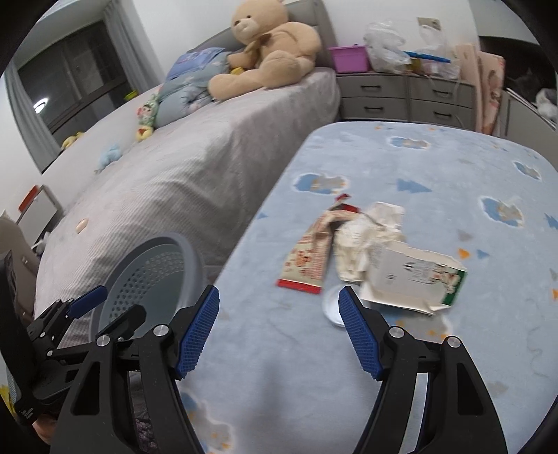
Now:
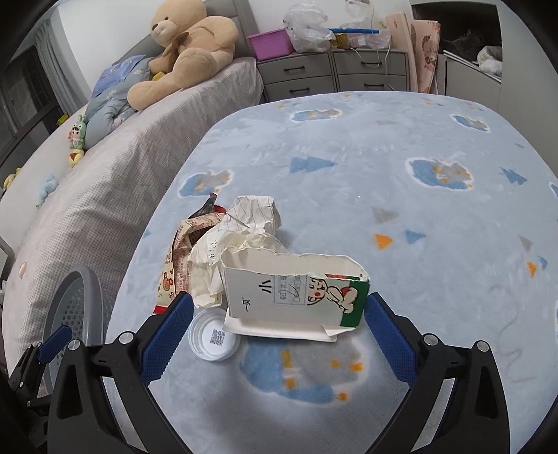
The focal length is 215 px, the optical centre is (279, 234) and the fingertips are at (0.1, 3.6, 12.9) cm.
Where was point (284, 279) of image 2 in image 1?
[422, 262]
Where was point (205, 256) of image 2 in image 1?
[349, 242]
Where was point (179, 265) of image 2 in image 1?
[317, 247]
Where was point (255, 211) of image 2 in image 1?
[389, 215]
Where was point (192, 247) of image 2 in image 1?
[334, 234]
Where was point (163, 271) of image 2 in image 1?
[296, 250]
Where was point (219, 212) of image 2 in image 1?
[349, 210]
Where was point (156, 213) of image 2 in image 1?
[271, 200]
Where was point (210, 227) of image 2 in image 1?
[346, 220]
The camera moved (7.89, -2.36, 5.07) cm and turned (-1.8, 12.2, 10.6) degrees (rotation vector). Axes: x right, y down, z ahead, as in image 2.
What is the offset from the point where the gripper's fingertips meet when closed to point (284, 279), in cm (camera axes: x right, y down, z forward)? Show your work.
In image 1: (422, 262)
Lens distortion: too large to triangulate
Estimated depth: about 11.0 cm
Right of the camera = (x - centre x) * depth / focal length = (284 - 279) * 11.0 / 215 = 0.3 cm
Down from the camera = (y - centre y) * depth / focal length = (279 - 234) * 11.0 / 215 = 2.3 cm
Offset = (right, down, depth) - fingertips = (0.3, 2.3, 11.0) - (0.1, 3.6, 12.9) = (0.2, -1.3, -1.9) cm
Between the fingers? maybe
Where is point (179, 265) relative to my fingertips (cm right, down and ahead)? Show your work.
In image 1: (317, 247)
Lens distortion: too large to triangulate
Estimated depth: about 16.8 cm
Right of the camera: about -8.5 cm
Down from the camera: about 2.7 cm
Offset = (right, down, depth) - fingertips = (-8.5, 2.7, 16.8) - (0.1, 3.6, 12.9) = (-8.6, -0.9, 3.9) cm
Between the fingers? no
